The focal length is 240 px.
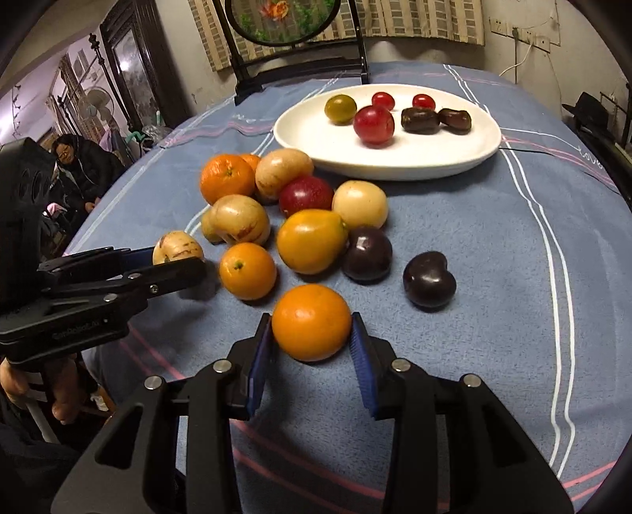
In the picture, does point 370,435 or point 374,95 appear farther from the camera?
point 374,95

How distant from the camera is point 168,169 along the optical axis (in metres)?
0.342

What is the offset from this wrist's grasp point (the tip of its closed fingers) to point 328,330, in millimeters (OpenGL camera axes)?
(6, 6, 28)

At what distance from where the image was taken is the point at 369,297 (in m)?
0.134

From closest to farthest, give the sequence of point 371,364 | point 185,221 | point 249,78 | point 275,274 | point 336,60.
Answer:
point 371,364, point 275,274, point 185,221, point 336,60, point 249,78

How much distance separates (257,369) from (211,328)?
0.253 ft

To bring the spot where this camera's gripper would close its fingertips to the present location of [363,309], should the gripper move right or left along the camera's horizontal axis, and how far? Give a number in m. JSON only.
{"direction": "right", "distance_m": 0.027}

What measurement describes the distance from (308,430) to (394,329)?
0.067 metres

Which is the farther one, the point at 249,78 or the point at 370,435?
the point at 249,78

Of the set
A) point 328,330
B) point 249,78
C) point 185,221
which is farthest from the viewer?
point 249,78

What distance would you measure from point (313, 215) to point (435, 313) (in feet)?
0.286

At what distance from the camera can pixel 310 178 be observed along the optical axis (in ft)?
0.536

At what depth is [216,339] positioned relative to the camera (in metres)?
0.135

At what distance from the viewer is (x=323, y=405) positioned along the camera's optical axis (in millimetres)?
99

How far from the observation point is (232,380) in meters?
0.070

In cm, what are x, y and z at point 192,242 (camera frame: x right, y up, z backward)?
(-8.0, 1.1, -14.7)

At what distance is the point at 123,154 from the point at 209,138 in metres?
1.795

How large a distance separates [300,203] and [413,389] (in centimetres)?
12.9

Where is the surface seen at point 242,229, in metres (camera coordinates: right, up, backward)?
(-0.045, 0.019, -0.152)

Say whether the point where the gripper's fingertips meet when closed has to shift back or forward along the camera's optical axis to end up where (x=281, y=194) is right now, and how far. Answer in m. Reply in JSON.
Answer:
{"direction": "forward", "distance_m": 0.038}

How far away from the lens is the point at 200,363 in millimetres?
123

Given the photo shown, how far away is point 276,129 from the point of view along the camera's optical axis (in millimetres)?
235

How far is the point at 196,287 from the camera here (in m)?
0.166

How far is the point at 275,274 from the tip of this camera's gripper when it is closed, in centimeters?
3.8

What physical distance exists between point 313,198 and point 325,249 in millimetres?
45

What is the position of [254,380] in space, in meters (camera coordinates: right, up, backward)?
(-0.019, -0.040, -0.072)
